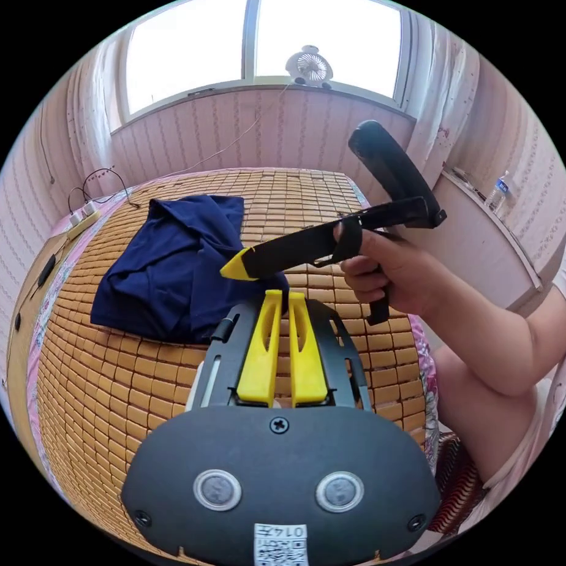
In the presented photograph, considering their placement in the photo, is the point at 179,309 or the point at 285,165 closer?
the point at 179,309

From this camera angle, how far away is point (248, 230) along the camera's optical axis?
1.096 feet

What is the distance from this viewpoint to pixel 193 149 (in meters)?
0.91

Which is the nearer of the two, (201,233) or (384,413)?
(384,413)

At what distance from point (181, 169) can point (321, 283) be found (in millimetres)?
1406

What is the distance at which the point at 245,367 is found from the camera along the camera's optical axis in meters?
0.07

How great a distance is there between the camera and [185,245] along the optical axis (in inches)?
10.33

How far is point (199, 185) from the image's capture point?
0.49 m

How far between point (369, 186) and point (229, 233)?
1.32m

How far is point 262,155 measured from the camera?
998 millimetres

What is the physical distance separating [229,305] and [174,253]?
13.8 cm

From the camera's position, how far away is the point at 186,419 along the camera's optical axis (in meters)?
0.04

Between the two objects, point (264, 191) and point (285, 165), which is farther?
point (285, 165)

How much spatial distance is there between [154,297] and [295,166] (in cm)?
122.8

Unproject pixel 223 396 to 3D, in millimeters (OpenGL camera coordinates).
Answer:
(-23, -43, -55)

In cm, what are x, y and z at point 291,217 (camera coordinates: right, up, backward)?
(1.9, 14.3, -36.3)

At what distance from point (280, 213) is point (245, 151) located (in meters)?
0.98

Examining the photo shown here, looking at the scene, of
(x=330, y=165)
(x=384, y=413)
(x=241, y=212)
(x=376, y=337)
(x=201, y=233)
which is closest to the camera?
(x=384, y=413)

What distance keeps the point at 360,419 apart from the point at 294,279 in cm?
22.5

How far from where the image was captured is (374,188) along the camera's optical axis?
1.15 m

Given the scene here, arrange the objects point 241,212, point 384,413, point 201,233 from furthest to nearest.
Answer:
point 241,212 → point 201,233 → point 384,413

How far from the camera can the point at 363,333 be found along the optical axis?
21.4 cm

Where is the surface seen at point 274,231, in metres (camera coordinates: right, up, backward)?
(-0.016, 0.100, -0.331)
